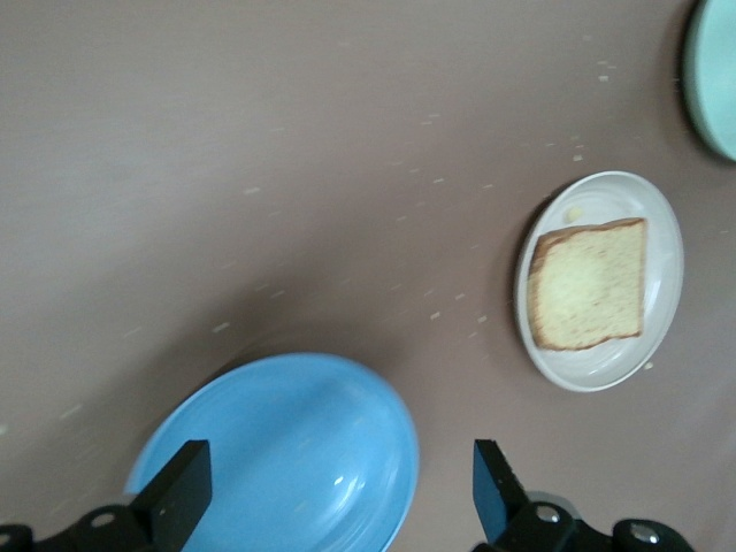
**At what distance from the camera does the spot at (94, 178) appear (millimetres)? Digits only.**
264

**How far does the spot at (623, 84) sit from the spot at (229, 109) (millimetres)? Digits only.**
356

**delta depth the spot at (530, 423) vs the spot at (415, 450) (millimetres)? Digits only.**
71

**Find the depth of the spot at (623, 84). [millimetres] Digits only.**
410

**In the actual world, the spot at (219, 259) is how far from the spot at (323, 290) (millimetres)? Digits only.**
76

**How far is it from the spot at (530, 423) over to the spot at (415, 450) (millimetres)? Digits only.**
137

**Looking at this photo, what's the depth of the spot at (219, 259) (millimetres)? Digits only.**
297

